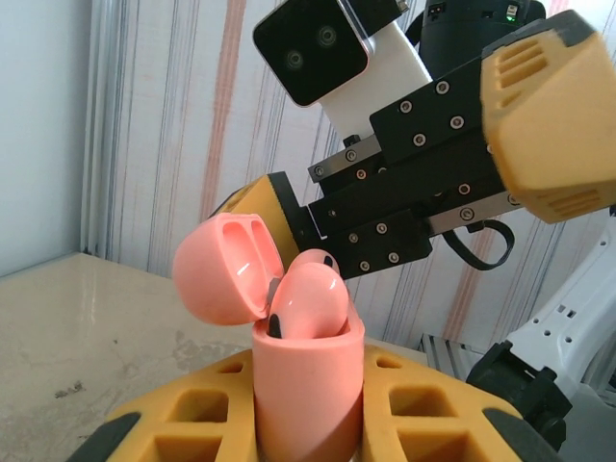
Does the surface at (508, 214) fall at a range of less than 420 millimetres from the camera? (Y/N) N
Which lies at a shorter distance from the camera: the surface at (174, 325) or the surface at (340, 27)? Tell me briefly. The surface at (340, 27) is nearer the lens.
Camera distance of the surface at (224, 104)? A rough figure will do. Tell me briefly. Around 716 millimetres.
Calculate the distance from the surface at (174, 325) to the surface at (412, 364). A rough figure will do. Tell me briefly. My estimate is 573 millimetres.
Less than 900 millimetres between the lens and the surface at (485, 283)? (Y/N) Y
